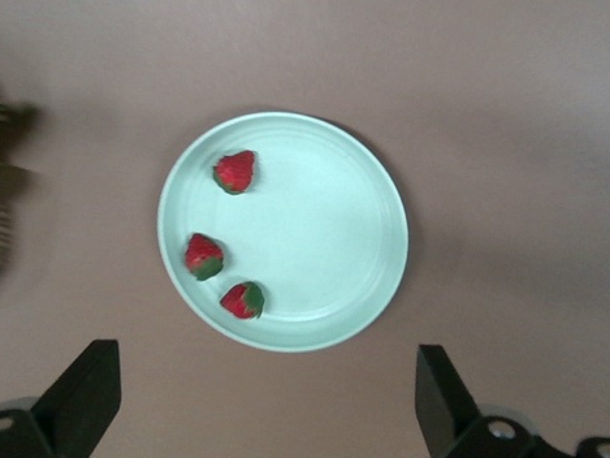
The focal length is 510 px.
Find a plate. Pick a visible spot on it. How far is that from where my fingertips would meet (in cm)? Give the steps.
Where the fingertips would meet: at (269, 373), depth ≈ 16.4 cm
Plate: at (324, 243), depth ≈ 41.3 cm
Ahead = object depth - fingertip depth = 41.3 - 16.4 = 24.9 cm
Right of the fingertips ≈ 3.0 cm
Down from the fingertips ≈ -1.2 cm
Straight-line distance = √(ahead² + right² + down²) = √(24.9² + 3.0² + (-1.2)²) = 25.1 cm
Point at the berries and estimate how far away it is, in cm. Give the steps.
Pixel: (203, 254)
Opposite edges: (189, 243), (217, 272)
Size in the image = √((217 - 189)² + (272 - 243)²) = 40 px
True size ≈ 3.4 cm
Depth = focal length × true size / size in the image = 510 × 3.4 / 40 = 43.4 cm
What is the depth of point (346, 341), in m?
0.44
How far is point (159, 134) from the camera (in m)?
0.42
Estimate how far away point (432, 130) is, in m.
0.38
